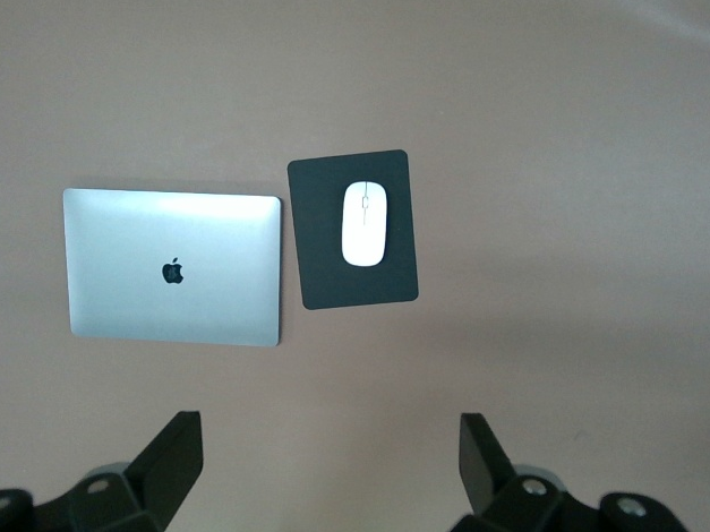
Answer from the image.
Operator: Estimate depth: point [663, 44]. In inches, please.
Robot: 22.2
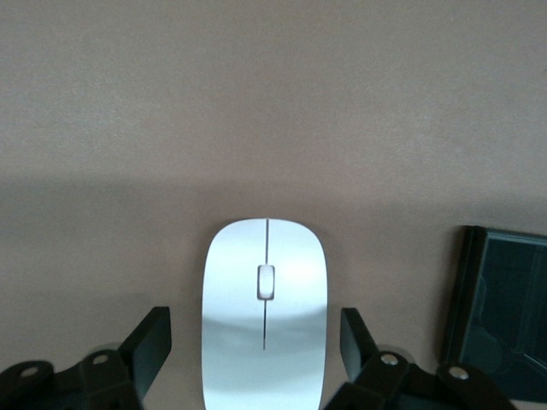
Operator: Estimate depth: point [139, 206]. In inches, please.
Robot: 6.4
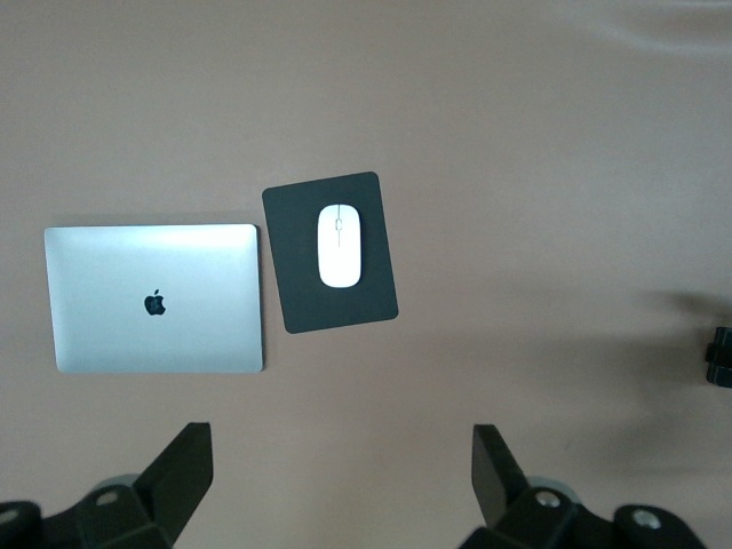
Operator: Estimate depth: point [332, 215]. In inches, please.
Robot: 23.7
